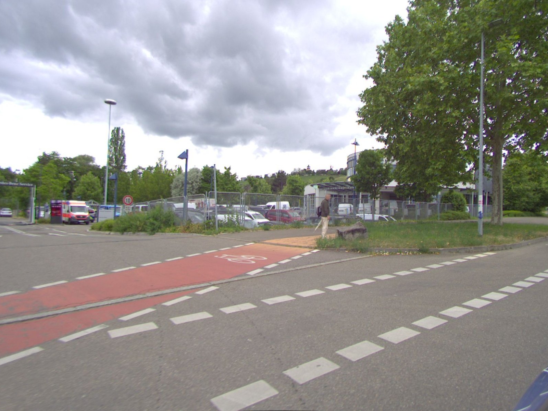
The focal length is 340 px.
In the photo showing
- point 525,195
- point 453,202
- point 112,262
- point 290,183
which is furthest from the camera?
point 525,195

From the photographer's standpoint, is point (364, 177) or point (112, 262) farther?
point (364, 177)

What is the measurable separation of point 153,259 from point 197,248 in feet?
5.72

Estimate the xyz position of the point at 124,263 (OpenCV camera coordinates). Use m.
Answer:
(-3.34, 1.25, 7.70)

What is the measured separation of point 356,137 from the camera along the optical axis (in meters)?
41.7

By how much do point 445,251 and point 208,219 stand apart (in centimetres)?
936

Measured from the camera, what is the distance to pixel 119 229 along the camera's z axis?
20777mm

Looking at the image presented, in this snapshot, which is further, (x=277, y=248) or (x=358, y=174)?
(x=358, y=174)

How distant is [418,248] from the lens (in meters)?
10.4

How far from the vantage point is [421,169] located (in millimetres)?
20979

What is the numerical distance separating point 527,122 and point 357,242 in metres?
10.7

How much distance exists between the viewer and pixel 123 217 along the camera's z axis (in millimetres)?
21459

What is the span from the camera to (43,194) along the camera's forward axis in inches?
1481

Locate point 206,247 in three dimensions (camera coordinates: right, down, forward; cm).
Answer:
(-204, 121, 1035)

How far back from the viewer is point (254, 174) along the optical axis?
5676cm

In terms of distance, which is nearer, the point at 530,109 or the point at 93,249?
the point at 93,249

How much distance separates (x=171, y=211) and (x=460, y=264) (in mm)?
13402

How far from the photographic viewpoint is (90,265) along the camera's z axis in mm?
7433

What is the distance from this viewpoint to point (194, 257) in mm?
8599

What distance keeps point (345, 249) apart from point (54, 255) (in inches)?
311

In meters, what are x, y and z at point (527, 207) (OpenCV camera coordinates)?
(42.60, 0.26, 56.19)

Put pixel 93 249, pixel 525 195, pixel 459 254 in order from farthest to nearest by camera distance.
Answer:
pixel 525 195 → pixel 459 254 → pixel 93 249

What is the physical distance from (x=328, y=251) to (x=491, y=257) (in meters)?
4.46
